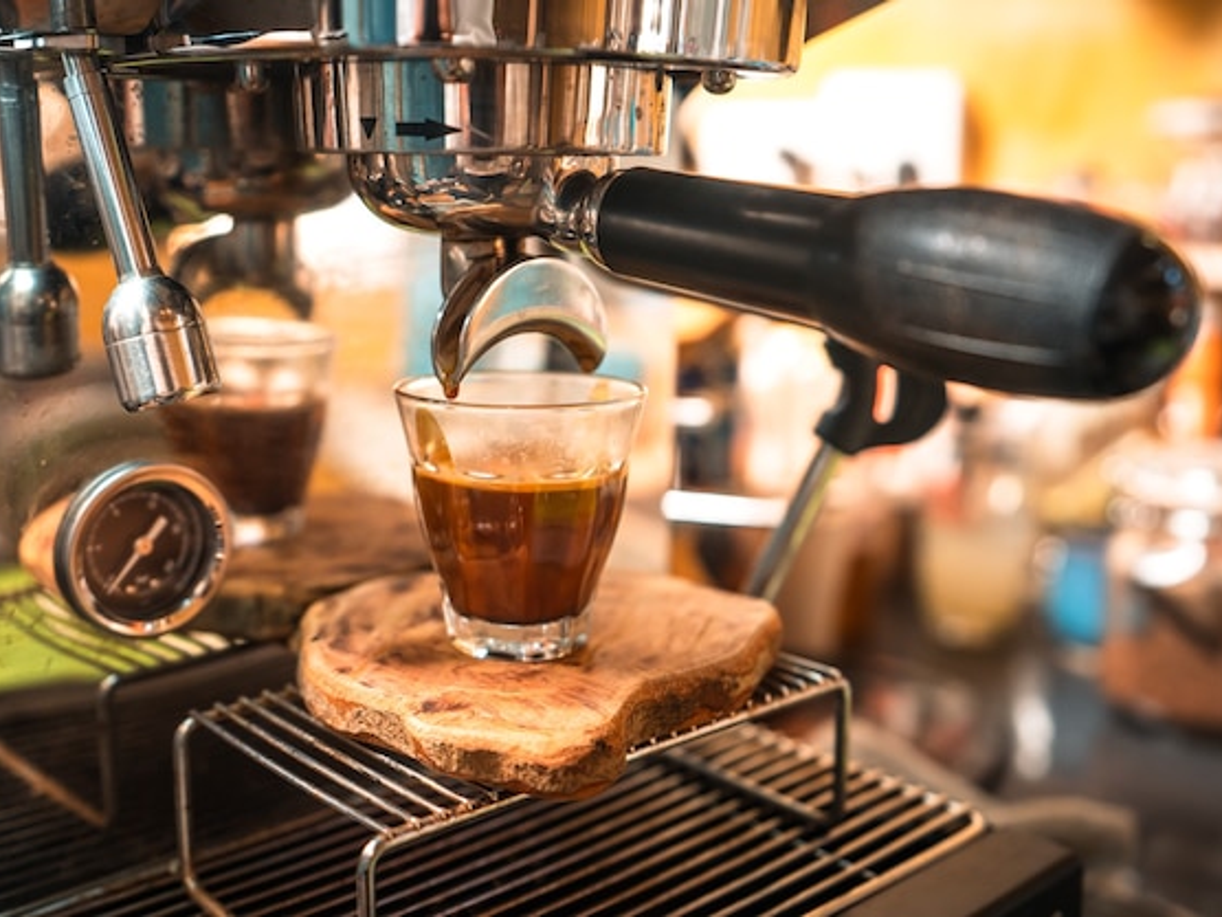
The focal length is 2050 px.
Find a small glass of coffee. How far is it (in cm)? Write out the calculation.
Pixel: (519, 500)
Edge pixels: (515, 658), (524, 372)
Size in pixels = √((524 − 515)² + (658 − 372)²) = 286 px
Actual size ≈ 7.0 cm
Distance from the camera = focal length × actual size ÷ size in pixels = 2050 × 7.0 ÷ 286 = 50.2 cm
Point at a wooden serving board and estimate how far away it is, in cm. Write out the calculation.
Pixel: (535, 704)
Edge pixels: (302, 687), (768, 669)
Size in pixels = √((768 − 302)² + (687 − 669)²) = 466 px
Actual size ≈ 11.2 cm
Distance from the camera = focal length × actual size ÷ size in pixels = 2050 × 11.2 ÷ 466 = 49.3 cm
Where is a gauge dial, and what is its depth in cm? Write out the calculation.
Pixel: (143, 548)
Edge pixels: (71, 603), (214, 489)
Size in pixels = √((214 − 71)² + (603 − 489)²) = 183 px
Actual size ≈ 4.7 cm
Distance from the camera = focal length × actual size ÷ size in pixels = 2050 × 4.7 ÷ 183 = 52.7 cm
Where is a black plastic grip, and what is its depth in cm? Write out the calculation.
Pixel: (917, 275)
Edge pixels: (596, 218), (1194, 324)
Size in pixels = √((1194 − 596)² + (324 − 218)²) = 607 px
Actual size ≈ 11.3 cm
Distance from the camera = focal length × actual size ÷ size in pixels = 2050 × 11.3 ÷ 607 = 38.2 cm
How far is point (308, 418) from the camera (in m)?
0.56
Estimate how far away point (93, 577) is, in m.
0.52
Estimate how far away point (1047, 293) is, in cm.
36.6
